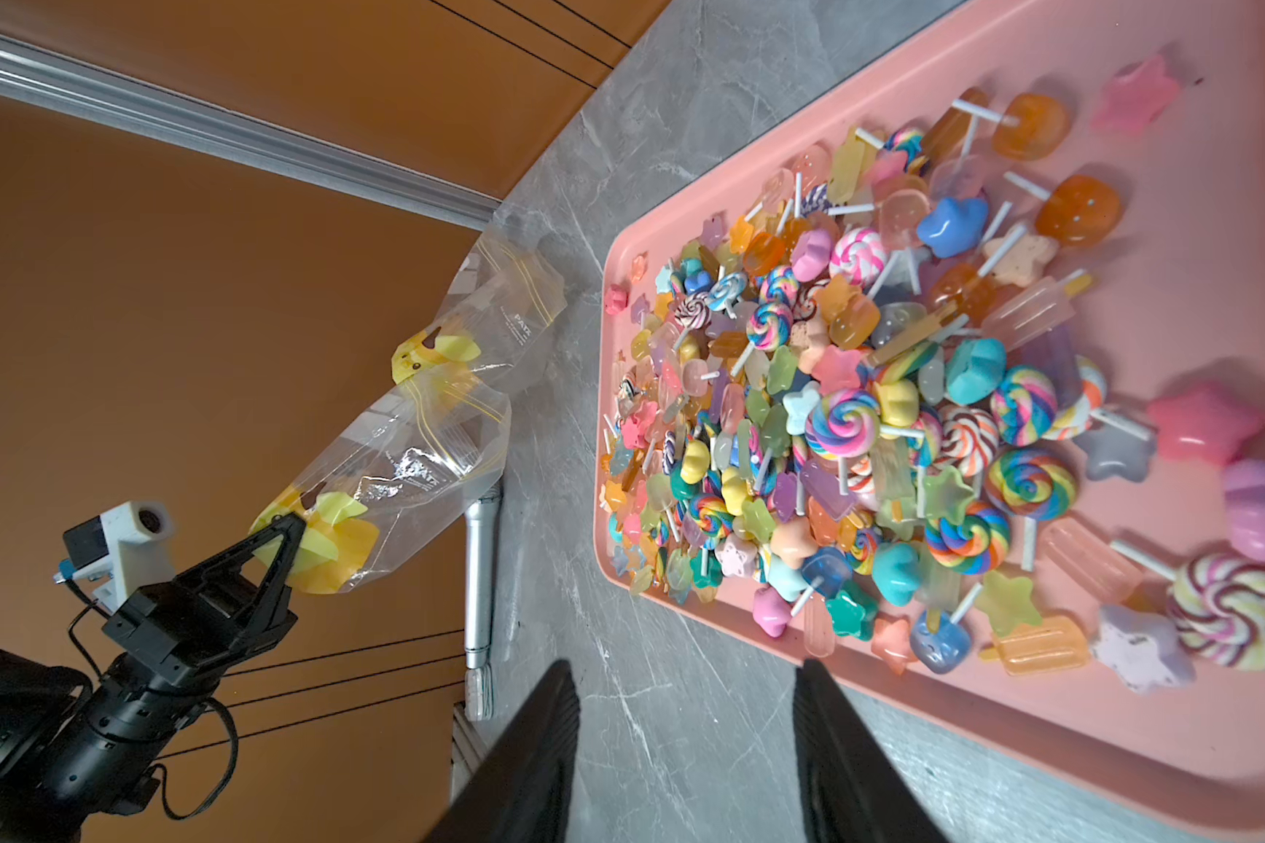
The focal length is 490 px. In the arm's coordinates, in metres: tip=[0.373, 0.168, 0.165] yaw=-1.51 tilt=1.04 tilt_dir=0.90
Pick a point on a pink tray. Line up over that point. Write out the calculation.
Pink tray: at (1231, 755)
Going straight down, the gripper lands at: (993, 593)
Error right in the picture ≈ 0.055 m
Error up in the picture ≈ -0.032 m
Picture right, in the arm's axes = (cos(yaw), sin(yaw)) = (cos(-1.51), sin(-1.51)) = (0.061, -0.998)
Picture up, in the arm's axes = (-sin(yaw), cos(yaw)) = (0.998, 0.061)
Move = error right · picture right + error up · picture up = 0.055 · (0.061, -0.998) + (-0.032) · (0.998, 0.061) = (-0.029, -0.057) m
New position = tip + move = (0.373, 0.168) + (-0.029, -0.057) = (0.344, 0.111) m
Distance to move = √((-0.029)² + (-0.057)²) = 0.064 m
Lined up before the move (within 0.02 m)? 0.064 ≥ 0.02, so no
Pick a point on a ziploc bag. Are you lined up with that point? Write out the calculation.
Ziploc bag: at (396, 479)
Going straight down, the gripper lands at: (993, 593)
Error right in the picture ≈ -0.395 m
Error up in the picture ≈ 0.041 m
Picture right, in the arm's axes = (cos(yaw), sin(yaw)) = (cos(-1.51), sin(-1.51)) = (0.061, -0.998)
Picture up, in the arm's axes = (-sin(yaw), cos(yaw)) = (0.998, 0.061)
Move = error right · picture right + error up · picture up = -0.395 · (0.061, -0.998) + 0.041 · (0.998, 0.061) = (0.017, 0.397) m
New position = tip + move = (0.373, 0.168) + (0.017, 0.397) = (0.390, 0.565) m
Distance to move = √(0.017² + 0.397²) = 0.397 m
Lined up (within 0.02 m)? 0.397 ≥ 0.02, so no
